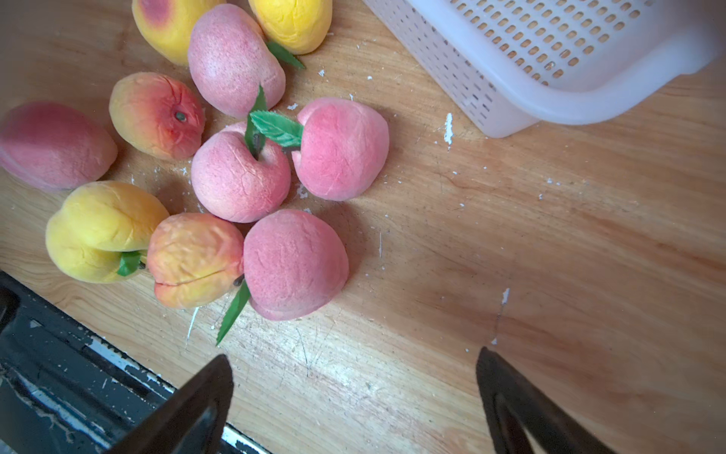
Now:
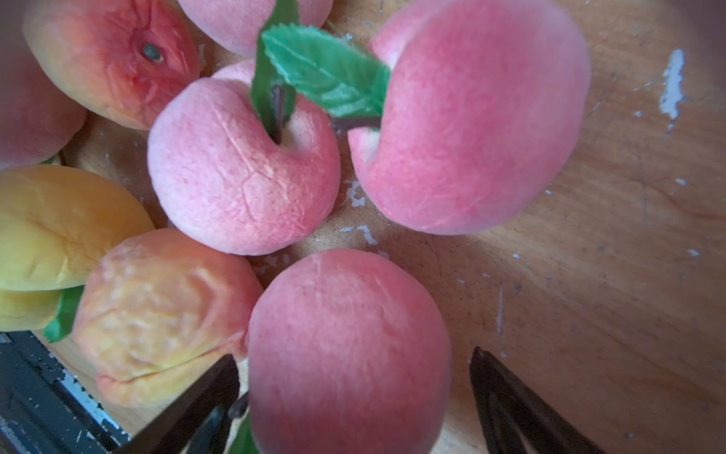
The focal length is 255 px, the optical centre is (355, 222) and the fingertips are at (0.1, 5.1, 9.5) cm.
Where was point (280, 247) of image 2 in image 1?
[258, 215]
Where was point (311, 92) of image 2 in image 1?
[272, 136]
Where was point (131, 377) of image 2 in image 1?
[179, 282]
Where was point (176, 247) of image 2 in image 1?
[201, 217]
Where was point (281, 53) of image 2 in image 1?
[258, 121]
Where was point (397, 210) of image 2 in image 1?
[313, 186]
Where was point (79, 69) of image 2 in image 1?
[142, 126]
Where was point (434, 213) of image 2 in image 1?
[326, 184]
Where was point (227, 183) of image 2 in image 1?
[234, 176]
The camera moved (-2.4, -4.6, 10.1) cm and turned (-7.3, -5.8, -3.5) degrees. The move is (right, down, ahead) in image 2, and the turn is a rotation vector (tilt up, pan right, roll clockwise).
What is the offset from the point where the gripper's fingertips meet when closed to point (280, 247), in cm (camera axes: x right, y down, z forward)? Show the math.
In image 1: (258, 215)
Lens distortion: small
With the camera's turn undone = (258, 215) rotated by (7.3, 5.8, 3.5) degrees = (287, 178)
Parallax in y = 178 - 247 = -69 px
Pixels from centre = 178 - 222 = -44 px
Depth = (focal length * move down - pixels from centre * move ahead) / parallax = (255 * (-4.6) - (-44) * 10.1) / (-69) = (-1173 - (-444.4)) / (-69) = -728.6 / (-69) = 10.6 cm
Right of the camera = (x - centre x) * depth / focal length = (280 - 355) * 10.6 / 255 = -3.1 cm
Down from the camera = (y - centre y) * depth / focal length = (247 - 222) * 10.6 / 255 = 1.0 cm
Offset = (right, down, depth) - fingertips = (-3.1, 1.0, 10.6) - (0.1, 5.1, 9.5) = (-3.2, -4.1, 1.1) cm
If I closed now, would that point be between the fingertips? no
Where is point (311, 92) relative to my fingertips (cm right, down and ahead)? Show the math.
In image 1: (272, 136)
Lens distortion: small
With the camera's turn undone = (272, 136) rotated by (7.3, 5.8, 3.5) degrees = (303, 97)
Parallax in x = 303 - 311 = -8 px, too small to triangulate
Depth: about 8.1 cm
Right of the camera: about -1.4 cm
Down from the camera: about -3.9 cm
Offset = (right, down, depth) - fingertips = (-1.4, -3.9, 8.1) - (0.1, 5.1, 9.5) = (-1.5, -9.0, -1.4) cm
If I closed now, would that point be between the fingertips? no
